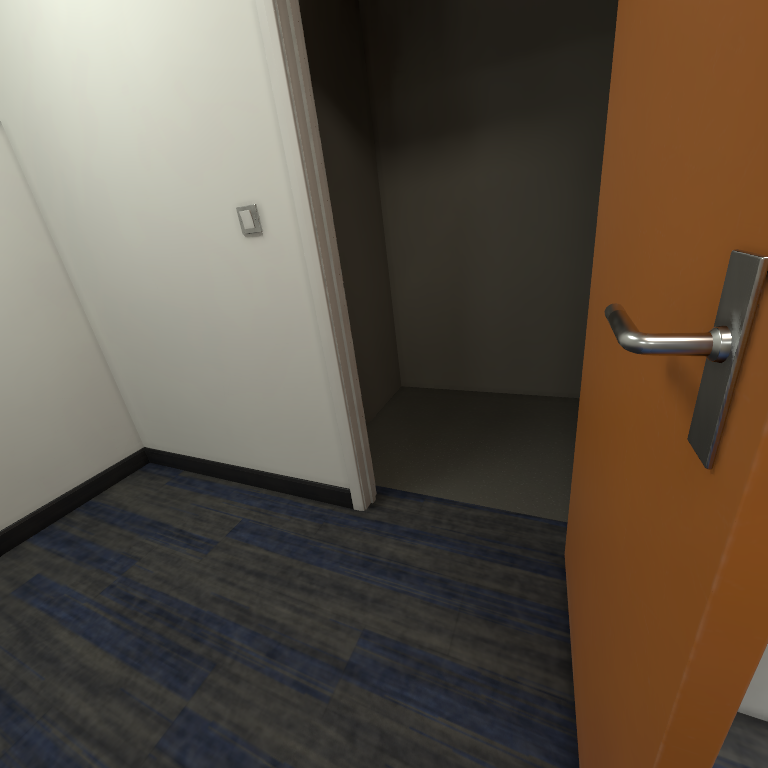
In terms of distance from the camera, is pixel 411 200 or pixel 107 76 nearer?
pixel 107 76

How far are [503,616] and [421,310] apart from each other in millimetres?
1810

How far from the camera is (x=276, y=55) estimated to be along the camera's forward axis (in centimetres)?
99.7

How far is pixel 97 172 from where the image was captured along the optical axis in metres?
1.447

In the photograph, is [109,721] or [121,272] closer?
[109,721]

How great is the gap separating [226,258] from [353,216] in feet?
2.907

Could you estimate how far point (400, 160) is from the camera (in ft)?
7.065

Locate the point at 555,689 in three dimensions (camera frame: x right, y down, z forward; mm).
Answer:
(433, 772, 936)

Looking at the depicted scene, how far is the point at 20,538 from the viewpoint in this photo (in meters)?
1.679

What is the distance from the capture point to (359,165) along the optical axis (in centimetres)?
203.2

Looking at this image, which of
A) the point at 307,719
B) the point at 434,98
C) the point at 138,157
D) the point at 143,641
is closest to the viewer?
the point at 307,719

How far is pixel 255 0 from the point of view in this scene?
0.962 meters

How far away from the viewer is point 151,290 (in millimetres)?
1599

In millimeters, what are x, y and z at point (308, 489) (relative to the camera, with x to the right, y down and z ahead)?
(-346, 483, 1698)

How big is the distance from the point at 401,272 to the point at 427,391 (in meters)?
0.838

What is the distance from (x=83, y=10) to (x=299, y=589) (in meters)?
2.029

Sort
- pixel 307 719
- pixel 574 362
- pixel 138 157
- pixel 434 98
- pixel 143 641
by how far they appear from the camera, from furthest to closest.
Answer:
pixel 574 362 → pixel 434 98 → pixel 138 157 → pixel 143 641 → pixel 307 719

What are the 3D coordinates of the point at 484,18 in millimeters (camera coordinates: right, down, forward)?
(476, -1730, 1754)

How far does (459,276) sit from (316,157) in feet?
4.397

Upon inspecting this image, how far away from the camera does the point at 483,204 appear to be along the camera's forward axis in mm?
2073

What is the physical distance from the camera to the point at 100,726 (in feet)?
3.221

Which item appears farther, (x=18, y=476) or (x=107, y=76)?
(x=18, y=476)

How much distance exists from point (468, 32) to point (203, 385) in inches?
83.51
